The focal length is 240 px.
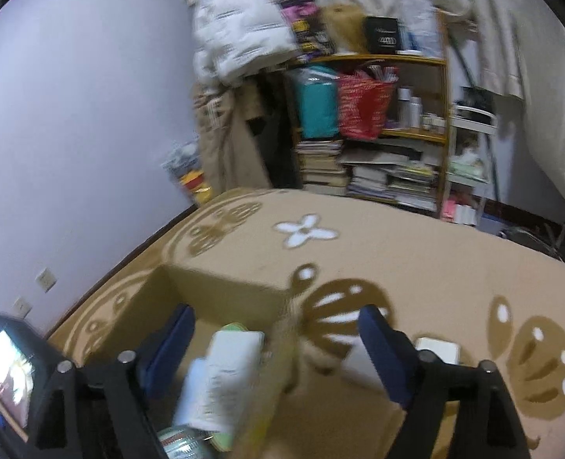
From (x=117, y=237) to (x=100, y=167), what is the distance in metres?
0.360

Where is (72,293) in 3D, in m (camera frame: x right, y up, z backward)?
(-1.026, -0.296, -0.811)

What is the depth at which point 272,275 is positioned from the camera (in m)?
0.336

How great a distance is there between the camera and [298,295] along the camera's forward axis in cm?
30.0

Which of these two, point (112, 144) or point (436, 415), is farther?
point (112, 144)

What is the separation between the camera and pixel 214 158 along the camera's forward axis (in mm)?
1079

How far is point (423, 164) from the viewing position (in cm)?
91.3

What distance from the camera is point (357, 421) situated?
16.7 centimetres

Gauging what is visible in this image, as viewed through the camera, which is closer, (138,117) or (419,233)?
(419,233)

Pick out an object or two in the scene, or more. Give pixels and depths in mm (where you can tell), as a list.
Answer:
- remote (222, 377): 182 mm
- box (231, 290): 208 mm
- cluttered shelf (375, 139)

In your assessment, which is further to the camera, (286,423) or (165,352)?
(286,423)

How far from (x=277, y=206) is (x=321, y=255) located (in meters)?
0.184

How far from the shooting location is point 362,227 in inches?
15.53

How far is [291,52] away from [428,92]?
0.658m

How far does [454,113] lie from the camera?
65.3cm

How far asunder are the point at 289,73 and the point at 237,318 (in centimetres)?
97.2

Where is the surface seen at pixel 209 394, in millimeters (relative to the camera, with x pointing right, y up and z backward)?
(-63, -142, -167)

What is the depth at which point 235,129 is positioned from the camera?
103.9 cm
